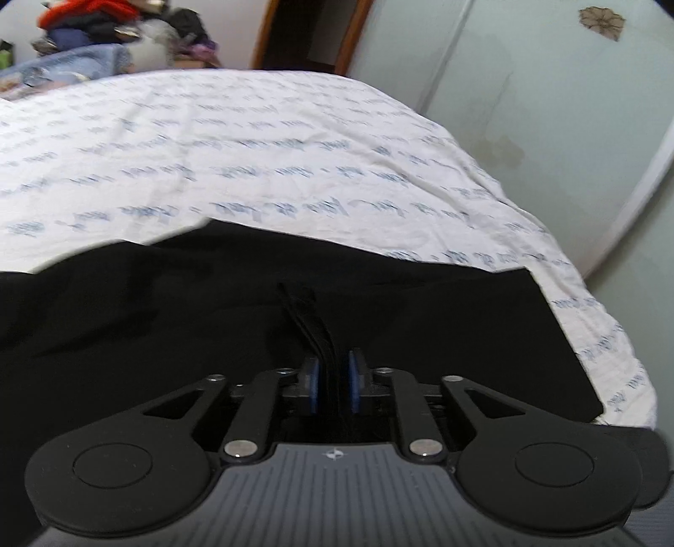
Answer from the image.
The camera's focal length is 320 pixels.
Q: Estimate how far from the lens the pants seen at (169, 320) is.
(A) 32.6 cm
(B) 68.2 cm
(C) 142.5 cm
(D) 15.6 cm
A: (D)
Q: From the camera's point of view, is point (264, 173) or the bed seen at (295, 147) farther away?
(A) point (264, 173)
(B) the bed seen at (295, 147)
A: (B)
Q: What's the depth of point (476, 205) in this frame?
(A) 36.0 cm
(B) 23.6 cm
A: (A)
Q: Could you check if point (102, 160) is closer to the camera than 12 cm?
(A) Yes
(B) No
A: (B)
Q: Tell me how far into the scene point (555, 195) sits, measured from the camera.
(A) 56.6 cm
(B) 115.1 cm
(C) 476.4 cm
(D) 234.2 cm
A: (A)
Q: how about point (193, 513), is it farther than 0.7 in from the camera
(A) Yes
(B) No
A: (A)
